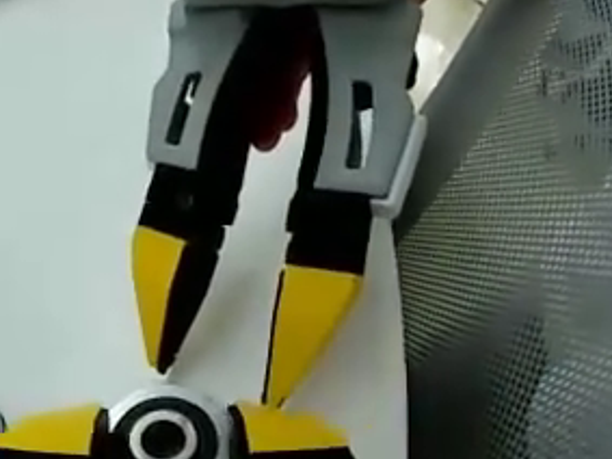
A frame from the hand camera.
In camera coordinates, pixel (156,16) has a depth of 47 centimeters.
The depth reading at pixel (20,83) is 33 centimeters.
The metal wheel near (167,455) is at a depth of 12 centimeters.
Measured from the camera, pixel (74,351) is 16 centimeters away.
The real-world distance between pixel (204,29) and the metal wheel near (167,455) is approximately 14 centimeters.
